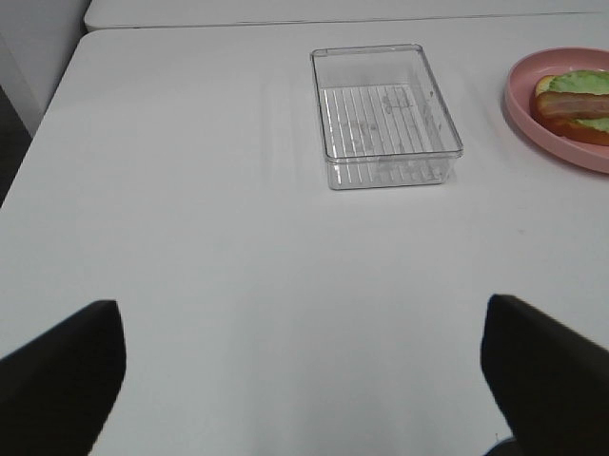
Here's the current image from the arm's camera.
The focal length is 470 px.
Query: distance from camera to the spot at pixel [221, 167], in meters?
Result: 0.503m
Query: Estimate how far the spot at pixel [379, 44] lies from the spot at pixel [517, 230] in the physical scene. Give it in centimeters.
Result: 34.2cm
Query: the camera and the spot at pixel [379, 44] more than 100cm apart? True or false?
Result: false
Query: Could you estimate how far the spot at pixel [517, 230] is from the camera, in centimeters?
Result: 44.7cm
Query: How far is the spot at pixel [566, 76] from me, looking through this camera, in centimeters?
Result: 55.9cm
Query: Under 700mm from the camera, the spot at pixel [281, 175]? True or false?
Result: true
